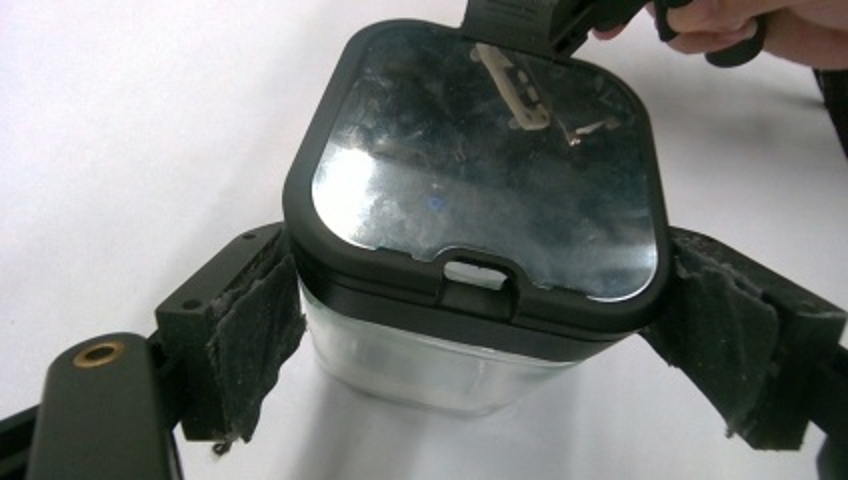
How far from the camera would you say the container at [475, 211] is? 8.3 cm.
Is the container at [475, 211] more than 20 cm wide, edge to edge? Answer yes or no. No.
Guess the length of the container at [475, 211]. 10.2 cm.
